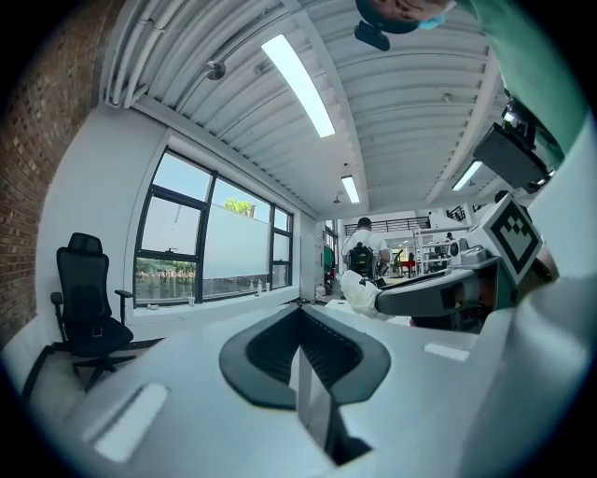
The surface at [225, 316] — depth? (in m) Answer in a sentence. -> The camera sees the surface at [225, 316] at a depth of 1.85 meters.
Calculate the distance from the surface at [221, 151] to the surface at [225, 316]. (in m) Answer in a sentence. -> Going straight from the surface at [221, 151] to the surface at [225, 316] covers 2.57 meters.
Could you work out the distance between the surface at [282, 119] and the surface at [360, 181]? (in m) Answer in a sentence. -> Going straight from the surface at [282, 119] to the surface at [360, 181] covers 1.92 meters.
